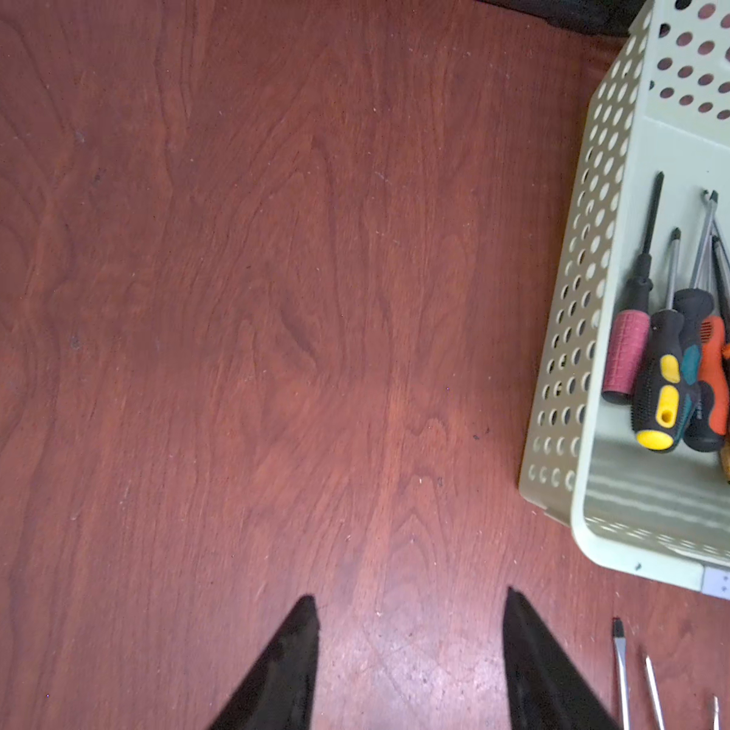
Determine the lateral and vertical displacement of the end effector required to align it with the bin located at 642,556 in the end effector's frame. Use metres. It's 0.098 m to the right and 0.058 m down.
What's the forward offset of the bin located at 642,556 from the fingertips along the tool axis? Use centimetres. Approximately 6.1 cm.
